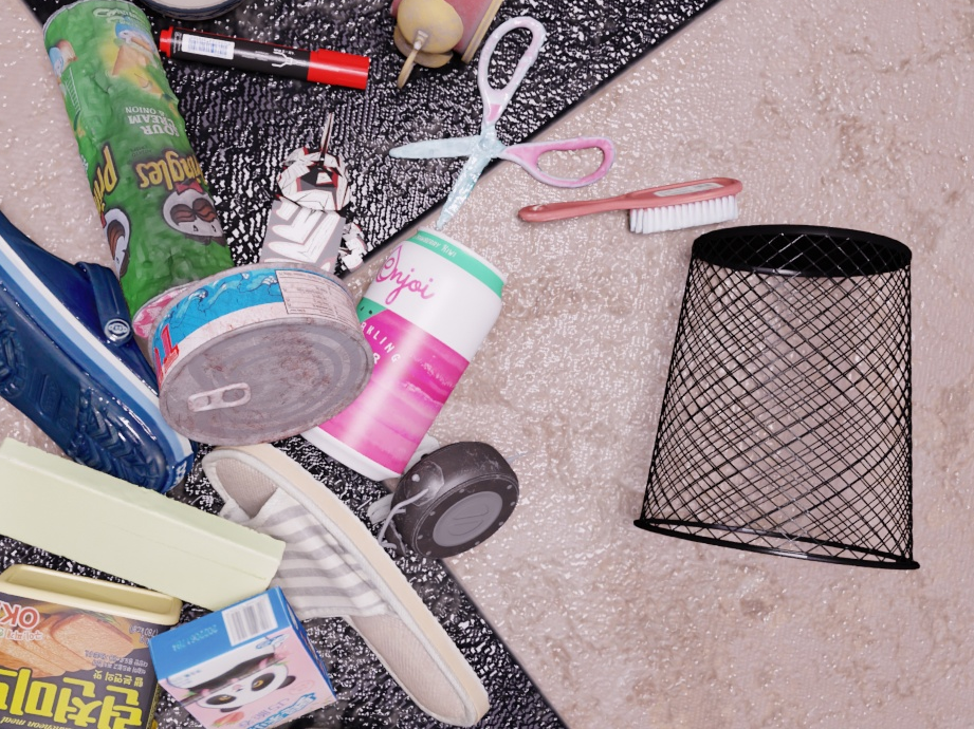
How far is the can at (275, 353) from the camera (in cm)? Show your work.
Edge pixels: (148, 355), (372, 353)
Real size across the view: about 13.6 cm
Size in pixels = sqrt((372 - 148)^2 + (355 - 353)^2) = 224 px
Focal length: about 970 px
Distance = focal length * real size / size in pixels = 970 * 13.6 / 224 = 58.9 cm
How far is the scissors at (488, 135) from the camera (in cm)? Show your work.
Edge pixels: (439, 229), (595, 137)
Real size across the view: about 13.4 cm
Size in pixels = sqrt((595 - 439)^2 + (229 - 137)^2) = 181 px
Distance = focal length * real size / size in pixels = 970 * 13.4 / 181 = 71.8 cm
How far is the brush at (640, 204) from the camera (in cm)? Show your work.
Edge pixels: (522, 220), (742, 186)
Real size across the view: about 16.7 cm
Size in pixels = sqrt((742 - 522)^2 + (220 - 186)^2) = 223 px
Distance = focal length * real size / size in pixels = 970 * 16.7 / 223 = 72.6 cm
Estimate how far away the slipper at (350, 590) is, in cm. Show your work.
Edge pixels: (236, 447), (457, 725)
Real size across the view: about 24.6 cm
Size in pixels = sqrt((457 - 236)^2 + (725 - 447)^2) = 355 px
Distance = focal length * real size / size in pixels = 970 * 24.6 / 355 = 67.2 cm
